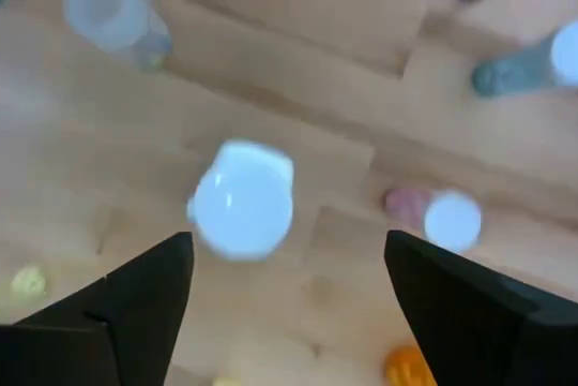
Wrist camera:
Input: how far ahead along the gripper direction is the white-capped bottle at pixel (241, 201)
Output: The white-capped bottle at pixel (241, 201): 2.9 cm.
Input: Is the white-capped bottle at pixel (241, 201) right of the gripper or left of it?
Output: It's left for the white-capped bottle at pixel (241, 201).
